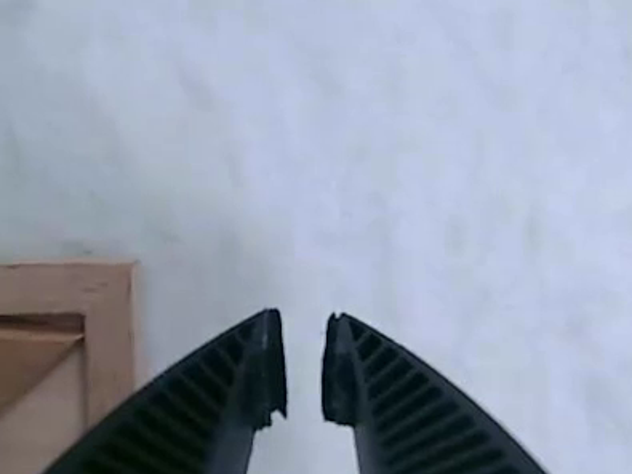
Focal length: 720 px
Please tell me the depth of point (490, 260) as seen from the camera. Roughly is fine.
6 inches

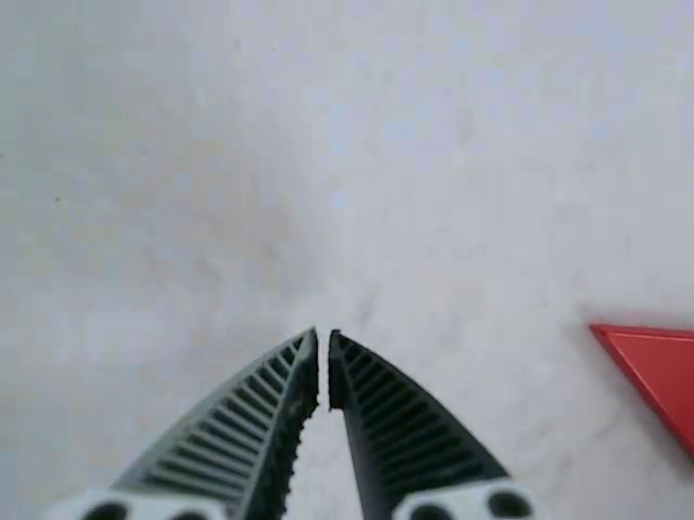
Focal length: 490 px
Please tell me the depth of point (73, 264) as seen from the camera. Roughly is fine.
6 inches

